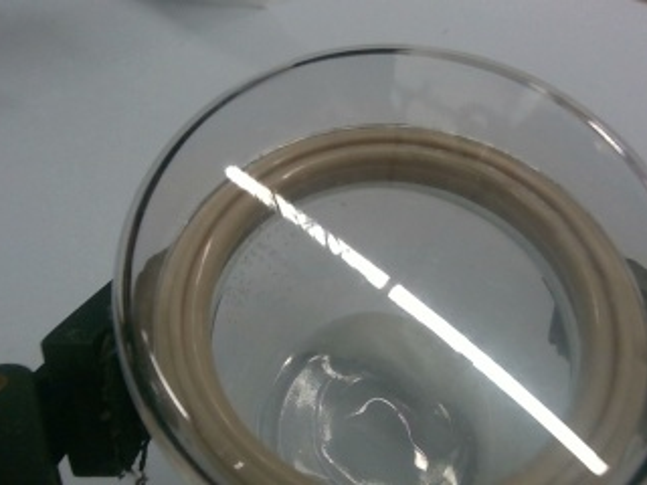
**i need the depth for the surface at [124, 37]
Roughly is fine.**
301 millimeters

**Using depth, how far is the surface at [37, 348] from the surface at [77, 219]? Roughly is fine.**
64 millimeters

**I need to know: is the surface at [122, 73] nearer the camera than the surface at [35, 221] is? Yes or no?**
No

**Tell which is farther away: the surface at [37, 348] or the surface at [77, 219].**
The surface at [77, 219]

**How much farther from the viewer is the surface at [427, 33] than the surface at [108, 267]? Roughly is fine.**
100 millimeters

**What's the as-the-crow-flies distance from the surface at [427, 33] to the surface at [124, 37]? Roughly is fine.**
205 millimeters

